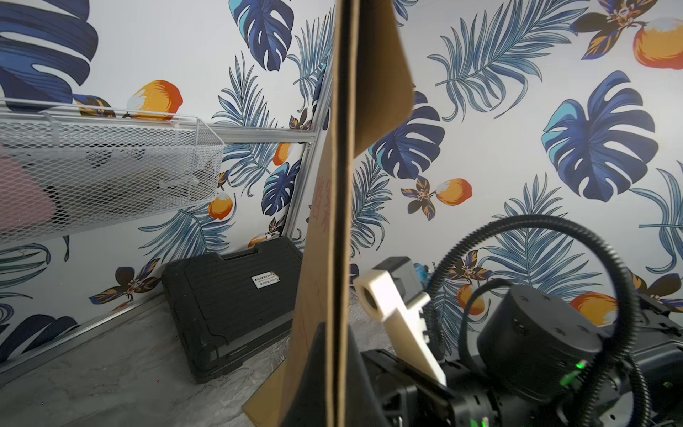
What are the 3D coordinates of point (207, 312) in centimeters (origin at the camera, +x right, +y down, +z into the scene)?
(-27.4, 21.9, 50.8)

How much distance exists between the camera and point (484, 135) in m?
0.61

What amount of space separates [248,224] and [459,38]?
79.7cm

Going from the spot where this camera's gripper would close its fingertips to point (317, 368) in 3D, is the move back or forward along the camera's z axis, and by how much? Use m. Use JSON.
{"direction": "back", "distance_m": 0.025}

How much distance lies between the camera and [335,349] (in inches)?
2.59

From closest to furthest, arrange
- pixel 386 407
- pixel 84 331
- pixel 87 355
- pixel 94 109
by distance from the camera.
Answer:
pixel 386 407, pixel 94 109, pixel 87 355, pixel 84 331

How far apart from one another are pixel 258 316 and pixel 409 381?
454 millimetres

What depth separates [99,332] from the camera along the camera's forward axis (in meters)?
0.48

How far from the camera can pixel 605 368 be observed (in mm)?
162

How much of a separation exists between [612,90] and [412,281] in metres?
0.64

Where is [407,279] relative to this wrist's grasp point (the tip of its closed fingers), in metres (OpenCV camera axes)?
(0.057, 0.007, 0.095)

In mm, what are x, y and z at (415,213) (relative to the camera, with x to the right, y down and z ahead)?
(246, 33, 744)

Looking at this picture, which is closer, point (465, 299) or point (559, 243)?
point (559, 243)

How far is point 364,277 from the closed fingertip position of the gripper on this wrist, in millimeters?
88

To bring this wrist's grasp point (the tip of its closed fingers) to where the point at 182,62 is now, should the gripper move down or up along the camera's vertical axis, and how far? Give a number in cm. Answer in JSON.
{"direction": "up", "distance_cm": 28.5}

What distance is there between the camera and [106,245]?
46.2 centimetres

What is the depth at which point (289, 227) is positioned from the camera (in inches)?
38.95

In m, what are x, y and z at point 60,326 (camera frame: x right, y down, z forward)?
(-0.525, 0.223, 0.455)

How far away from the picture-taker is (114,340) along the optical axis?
476 mm

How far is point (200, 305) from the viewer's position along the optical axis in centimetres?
51.7

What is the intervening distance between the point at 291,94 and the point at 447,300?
29.62 inches

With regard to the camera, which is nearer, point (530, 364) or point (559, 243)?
point (530, 364)

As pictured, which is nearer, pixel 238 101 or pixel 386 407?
pixel 386 407

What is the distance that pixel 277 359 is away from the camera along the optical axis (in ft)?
1.81

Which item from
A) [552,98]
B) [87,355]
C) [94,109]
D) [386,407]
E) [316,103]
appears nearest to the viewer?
[386,407]

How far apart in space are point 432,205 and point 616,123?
399mm

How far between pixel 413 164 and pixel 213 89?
54.9cm
